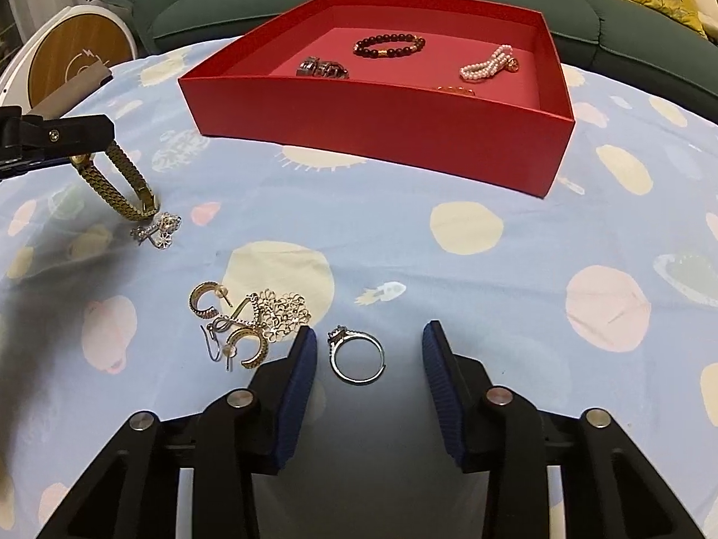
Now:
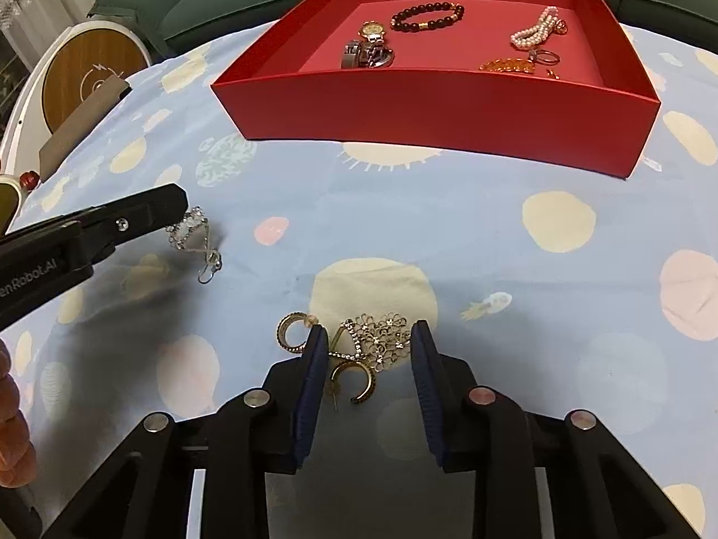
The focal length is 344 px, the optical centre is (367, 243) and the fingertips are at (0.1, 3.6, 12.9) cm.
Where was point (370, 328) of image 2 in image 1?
[270, 302]
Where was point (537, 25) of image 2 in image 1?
[488, 61]
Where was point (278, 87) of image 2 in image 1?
[234, 86]
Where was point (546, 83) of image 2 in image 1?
[473, 102]
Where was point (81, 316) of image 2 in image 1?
[27, 273]
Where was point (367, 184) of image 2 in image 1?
[296, 181]
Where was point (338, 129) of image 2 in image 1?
[281, 132]
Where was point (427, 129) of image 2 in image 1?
[359, 140]
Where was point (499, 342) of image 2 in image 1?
[387, 327]
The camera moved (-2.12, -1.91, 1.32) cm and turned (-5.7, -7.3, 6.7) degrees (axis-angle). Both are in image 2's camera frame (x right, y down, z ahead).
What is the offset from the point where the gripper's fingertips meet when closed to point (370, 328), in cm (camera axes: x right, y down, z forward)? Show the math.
Same point in image 1: (270, 302)
Lens distortion: small
With the camera's turn undone = (270, 302) rotated by (5.7, 7.3, -6.7) degrees = (322, 274)
Shift in y = 274 − 328 = -54 px
Pixels from centre = 274 − 243 = 31 px
Depth = (focal length × move down − pixels from centre × move ahead) ÷ shift = (344 × (-1.91) − 31 × 1.32) ÷ (-54) = (-657.04 − 40.92) ÷ (-54) = -697.96 ÷ (-54) = 12.9 cm
Right of the camera = (x − centre x) × depth ÷ focal length = (370 − 367) × 12.9 ÷ 344 = 0.1 cm
Down from the camera = (y − centre y) × depth ÷ focal length = (328 − 243) × 12.9 ÷ 344 = 3.2 cm
From the fingertips = (right, down, depth) − fingertips = (0.1, 3.2, 12.9) − (0.1, 3.6, 12.9) = (0.0, -0.4, 0.0) cm
Between the fingers? yes
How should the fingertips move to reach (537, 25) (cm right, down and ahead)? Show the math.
Same point in image 1: (488, 61)
Lens distortion: too large to triangulate
Depth ≈ 20.9 cm
Right of the camera ≈ 13.6 cm
Down from the camera ≈ -17.5 cm
From the fingertips = (right, down, depth) − fingertips = (13.6, -17.5, 20.9) − (0.1, 3.6, 12.9) = (13.5, -21.1, 8.0) cm
Between the fingers? no
